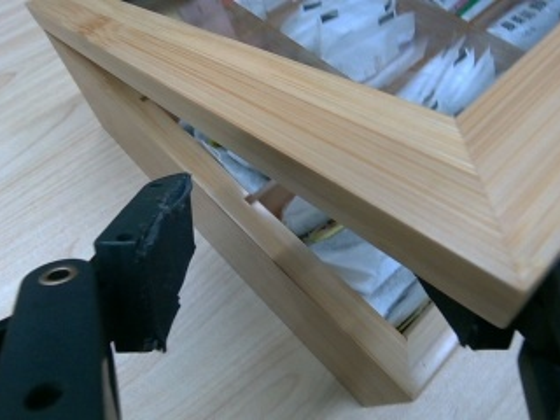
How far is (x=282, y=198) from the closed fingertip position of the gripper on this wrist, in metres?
0.039

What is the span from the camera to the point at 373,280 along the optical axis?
14.2cm

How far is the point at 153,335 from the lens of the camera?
0.081 meters

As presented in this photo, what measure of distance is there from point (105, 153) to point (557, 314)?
0.242 meters

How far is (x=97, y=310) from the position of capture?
0.064 meters

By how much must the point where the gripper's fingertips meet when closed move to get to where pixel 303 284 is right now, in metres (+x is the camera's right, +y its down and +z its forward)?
(-0.001, 0.021, 0.008)

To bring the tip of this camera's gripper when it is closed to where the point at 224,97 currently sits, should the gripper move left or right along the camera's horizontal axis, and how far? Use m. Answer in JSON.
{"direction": "left", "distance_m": 0.022}

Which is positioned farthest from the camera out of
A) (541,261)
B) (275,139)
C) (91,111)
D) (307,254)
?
(91,111)

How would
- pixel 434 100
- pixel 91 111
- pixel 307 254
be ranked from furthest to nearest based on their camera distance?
pixel 91 111, pixel 434 100, pixel 307 254

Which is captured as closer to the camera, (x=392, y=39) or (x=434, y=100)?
(x=434, y=100)

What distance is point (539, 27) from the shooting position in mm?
188

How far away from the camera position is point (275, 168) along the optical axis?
0.090m

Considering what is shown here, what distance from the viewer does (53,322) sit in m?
0.060

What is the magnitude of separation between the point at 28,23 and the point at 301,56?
0.262 m

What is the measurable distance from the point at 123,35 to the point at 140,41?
1.1 centimetres

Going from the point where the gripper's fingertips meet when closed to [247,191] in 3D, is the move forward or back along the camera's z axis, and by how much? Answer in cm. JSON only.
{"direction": "forward", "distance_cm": 2.5}

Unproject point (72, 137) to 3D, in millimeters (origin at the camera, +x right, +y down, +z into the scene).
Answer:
(-136, -48, 247)

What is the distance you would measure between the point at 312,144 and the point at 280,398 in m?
0.134

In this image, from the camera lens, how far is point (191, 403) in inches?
6.72

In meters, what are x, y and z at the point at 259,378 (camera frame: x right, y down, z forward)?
(-0.009, 0.078, 0.176)

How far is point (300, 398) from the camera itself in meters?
0.171

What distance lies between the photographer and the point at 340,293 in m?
0.118

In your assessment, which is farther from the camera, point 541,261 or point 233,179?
point 233,179

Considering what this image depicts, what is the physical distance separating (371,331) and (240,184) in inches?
2.63

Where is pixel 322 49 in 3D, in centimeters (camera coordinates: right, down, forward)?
(2.1, -7.8, 18.5)

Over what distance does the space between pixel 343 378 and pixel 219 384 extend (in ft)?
0.188

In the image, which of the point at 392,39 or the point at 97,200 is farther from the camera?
the point at 97,200
